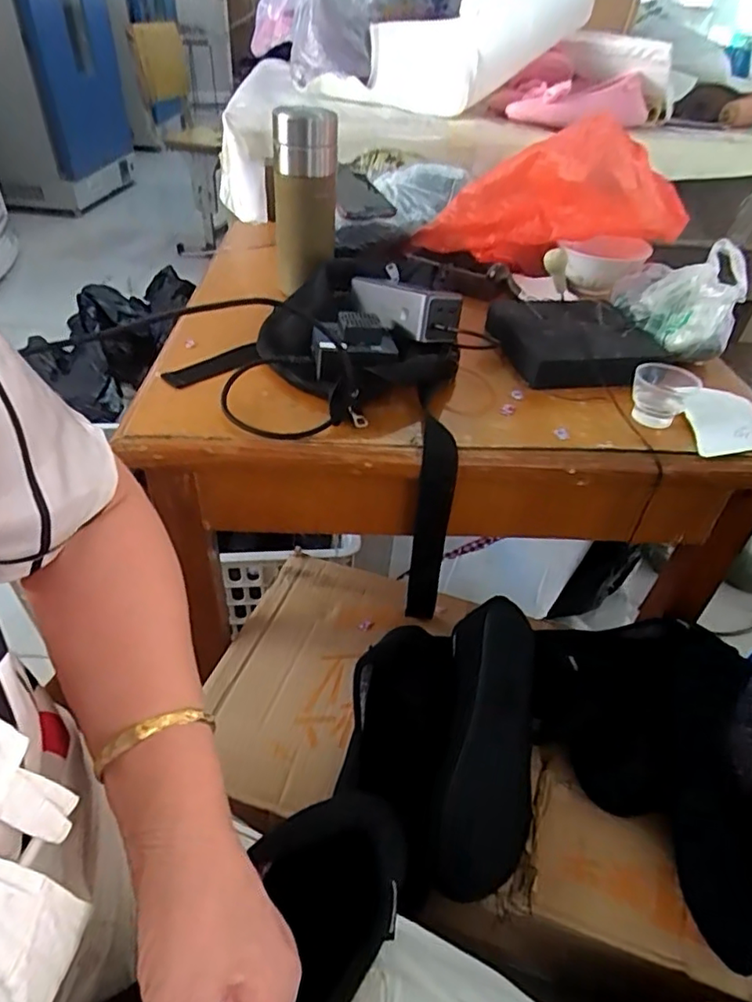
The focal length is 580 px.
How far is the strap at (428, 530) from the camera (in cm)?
57.8
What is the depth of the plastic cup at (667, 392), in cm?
54.3
